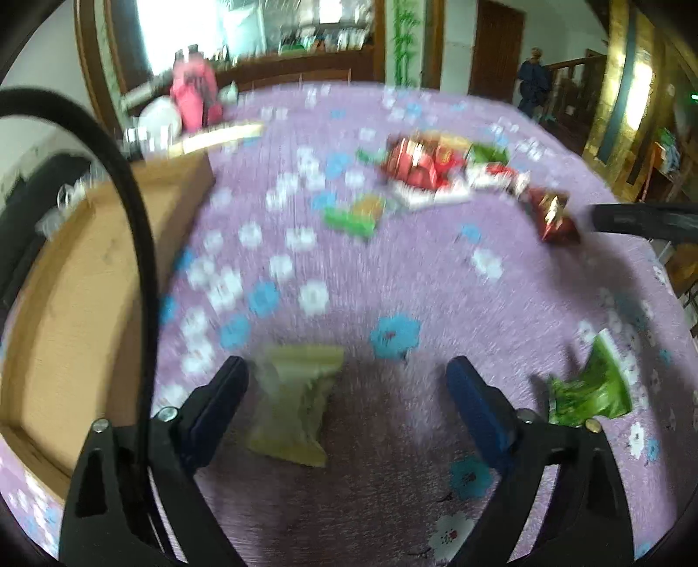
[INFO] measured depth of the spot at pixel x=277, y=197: 21.4 cm
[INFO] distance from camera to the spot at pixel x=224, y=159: 27.4 cm
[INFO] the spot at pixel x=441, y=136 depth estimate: 28.0 cm
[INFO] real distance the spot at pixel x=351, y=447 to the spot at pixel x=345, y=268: 10.4 cm
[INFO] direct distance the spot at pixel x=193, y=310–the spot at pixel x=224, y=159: 21.7 cm
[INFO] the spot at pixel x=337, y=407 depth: 11.7 cm
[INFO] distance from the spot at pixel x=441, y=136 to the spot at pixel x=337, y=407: 31.7 cm
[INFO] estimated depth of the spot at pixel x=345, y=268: 16.7 cm
